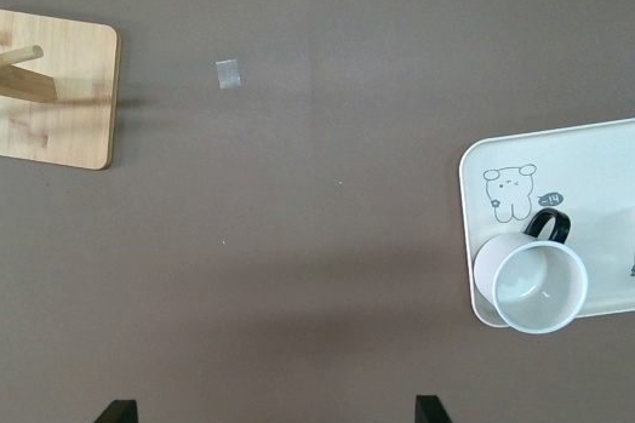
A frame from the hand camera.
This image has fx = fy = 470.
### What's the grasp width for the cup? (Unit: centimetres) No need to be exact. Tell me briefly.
9 centimeters or so.

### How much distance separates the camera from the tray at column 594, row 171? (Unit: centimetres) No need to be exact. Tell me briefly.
That's 53 centimeters.

